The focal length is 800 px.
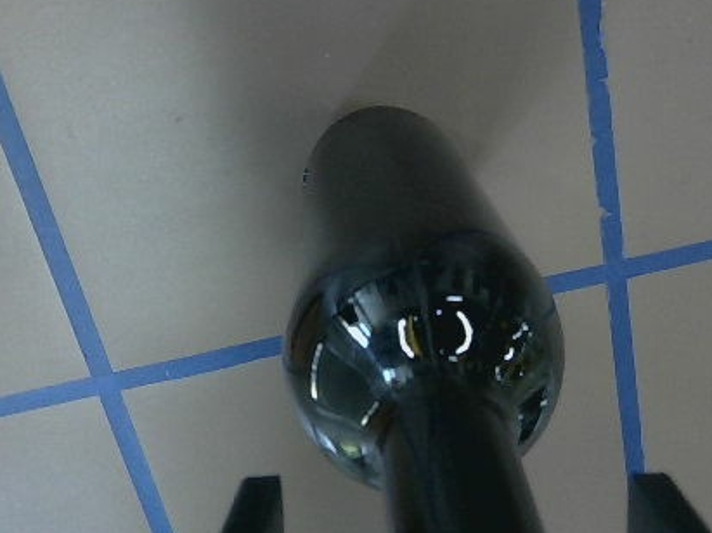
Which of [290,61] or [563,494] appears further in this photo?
[563,494]

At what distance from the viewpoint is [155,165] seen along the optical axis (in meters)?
0.34

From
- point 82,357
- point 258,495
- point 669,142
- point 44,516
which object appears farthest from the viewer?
point 44,516

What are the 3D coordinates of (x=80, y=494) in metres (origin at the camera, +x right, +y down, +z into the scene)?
(-0.134, 0.111, 0.404)

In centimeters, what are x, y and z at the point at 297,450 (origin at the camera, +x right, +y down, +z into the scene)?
(-2.9, 9.0, 40.1)

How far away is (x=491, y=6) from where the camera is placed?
0.32 metres

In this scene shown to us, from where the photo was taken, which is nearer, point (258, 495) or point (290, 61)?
point (258, 495)

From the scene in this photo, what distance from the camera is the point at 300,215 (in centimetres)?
35.0

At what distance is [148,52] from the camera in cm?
31.9

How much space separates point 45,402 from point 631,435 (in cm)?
28.5

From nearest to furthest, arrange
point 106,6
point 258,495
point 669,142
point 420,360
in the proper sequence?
point 258,495
point 420,360
point 106,6
point 669,142

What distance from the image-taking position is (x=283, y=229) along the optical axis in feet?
1.16

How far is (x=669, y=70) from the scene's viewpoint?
331 mm

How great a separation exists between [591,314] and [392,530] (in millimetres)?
247

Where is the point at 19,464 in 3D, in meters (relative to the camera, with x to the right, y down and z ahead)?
(-0.160, 0.094, 0.396)

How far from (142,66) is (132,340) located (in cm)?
12.5

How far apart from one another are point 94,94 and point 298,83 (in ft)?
0.27

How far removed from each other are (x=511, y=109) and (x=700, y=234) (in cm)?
11.0

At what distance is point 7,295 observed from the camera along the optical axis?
1.178ft

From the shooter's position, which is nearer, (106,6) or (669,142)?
(106,6)

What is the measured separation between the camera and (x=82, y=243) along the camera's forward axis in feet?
1.15

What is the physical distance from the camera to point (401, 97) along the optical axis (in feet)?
1.08

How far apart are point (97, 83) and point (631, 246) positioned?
242 mm
